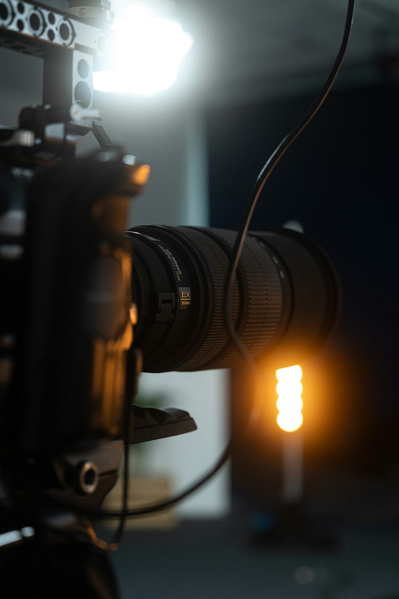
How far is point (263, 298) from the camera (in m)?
0.785
